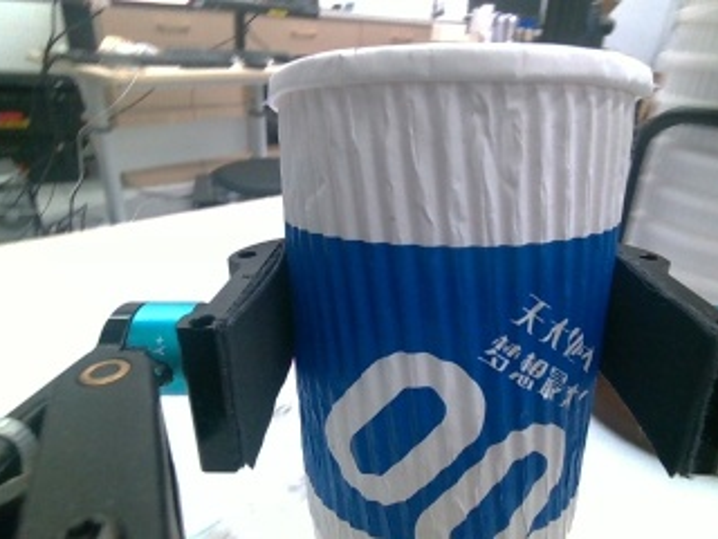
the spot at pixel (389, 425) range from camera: 7.9 cm
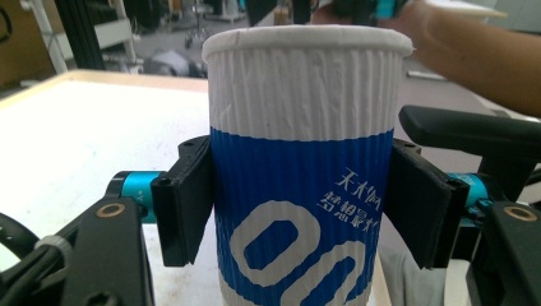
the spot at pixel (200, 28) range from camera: 361.1 cm
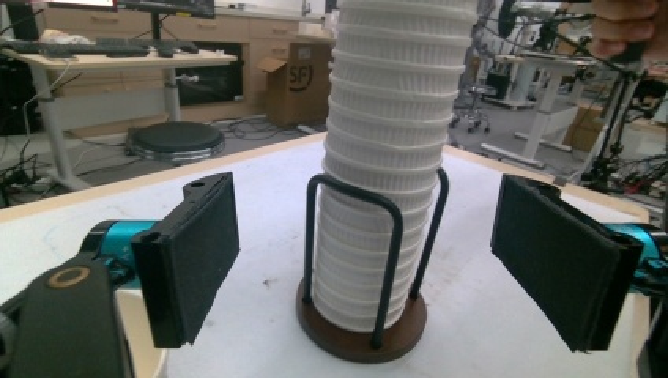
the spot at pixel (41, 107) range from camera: 144.6 cm
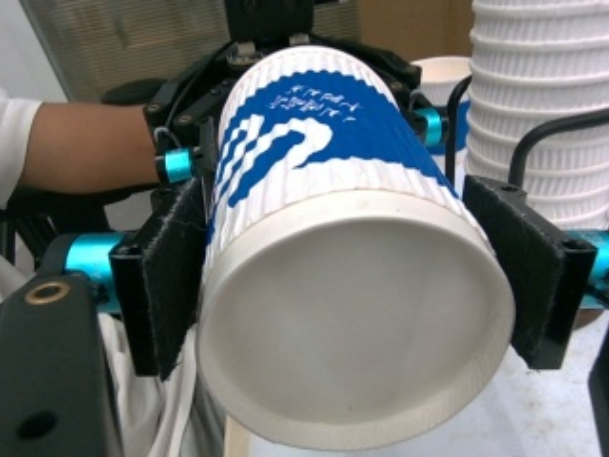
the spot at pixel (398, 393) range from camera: 8.6 cm
